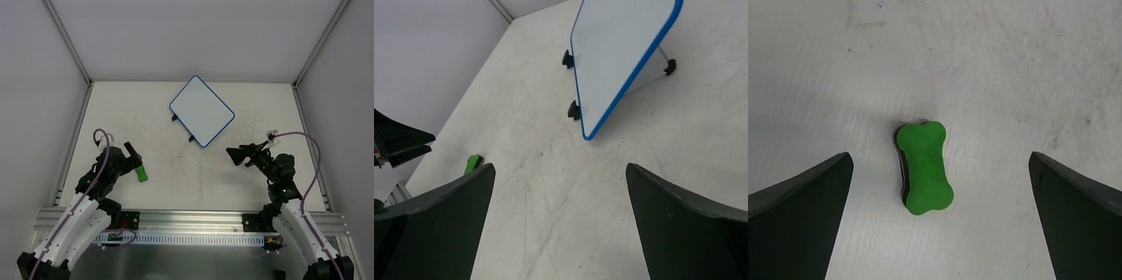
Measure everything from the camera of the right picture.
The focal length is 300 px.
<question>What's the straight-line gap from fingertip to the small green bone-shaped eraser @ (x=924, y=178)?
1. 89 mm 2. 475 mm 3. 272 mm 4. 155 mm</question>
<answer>1</answer>
